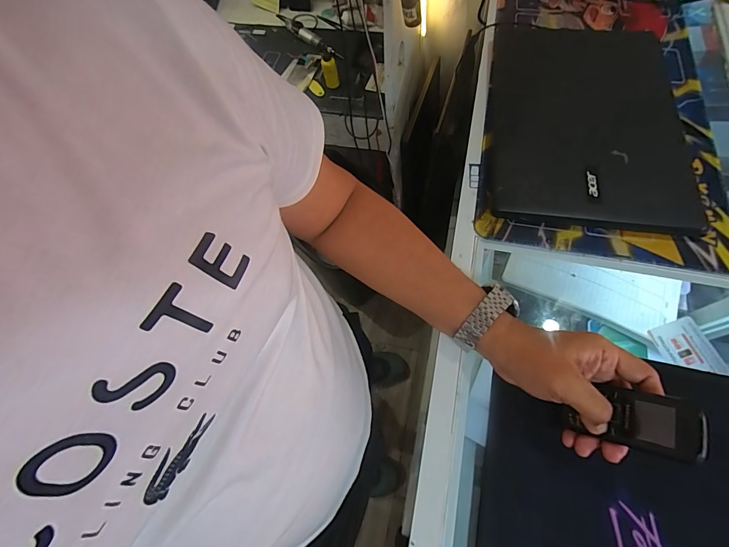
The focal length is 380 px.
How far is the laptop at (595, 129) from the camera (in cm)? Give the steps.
Edge pixels: (484, 175), (695, 176)
Physical span ≈ 29.3 cm
Apparent span = √((695 − 484)² + (176 − 175)²) = 211 px
Depth = focal length × physical span ÷ apparent span = 380 × 29.3 ÷ 211 = 52.8 cm
